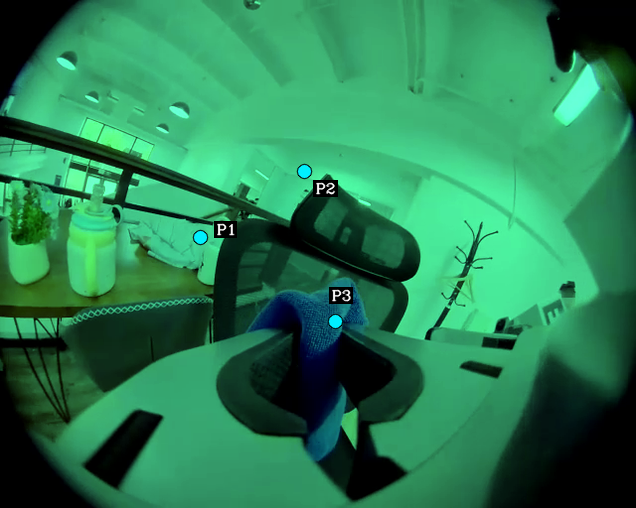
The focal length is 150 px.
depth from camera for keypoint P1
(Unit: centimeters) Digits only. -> 48.7
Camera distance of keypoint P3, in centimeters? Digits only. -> 8.2
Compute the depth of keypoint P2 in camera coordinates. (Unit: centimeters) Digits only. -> 383.9
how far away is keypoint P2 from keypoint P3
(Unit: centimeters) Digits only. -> 437.1
